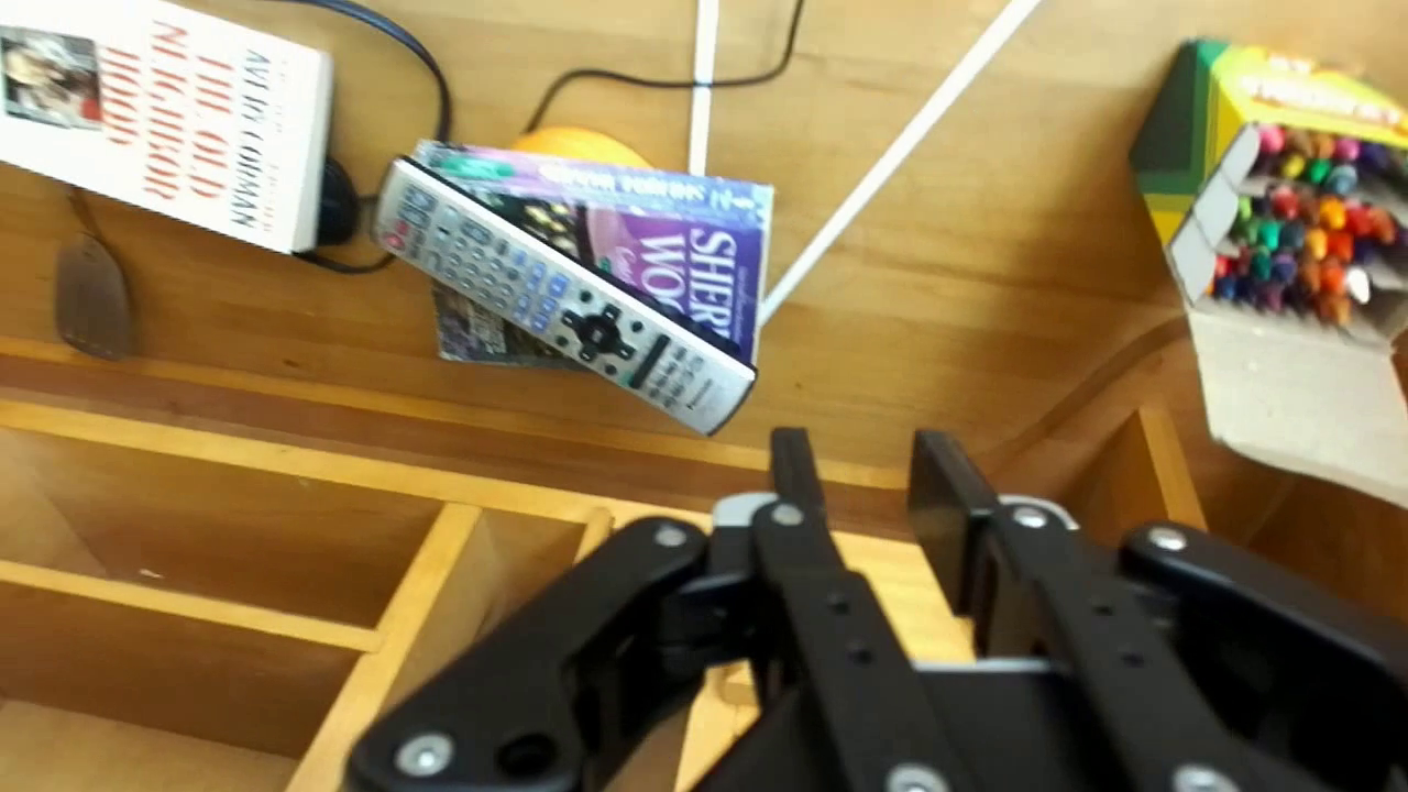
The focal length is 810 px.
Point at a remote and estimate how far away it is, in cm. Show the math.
Position in the image: (633, 339)
Opposite edges: (380, 193), (741, 402)
Apparent size = sqrt((741 - 380)**2 + (402 - 193)**2) = 417 px
Actual size ~ 19.3 cm
Distance from the camera = focal length * actual size / apparent size = 810 * 19.3 / 417 = 37.5 cm
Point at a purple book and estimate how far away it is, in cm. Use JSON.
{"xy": [667, 229], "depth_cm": 37.0}
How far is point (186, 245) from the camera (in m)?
0.535
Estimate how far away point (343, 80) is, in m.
0.433
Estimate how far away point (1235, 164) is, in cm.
29.5
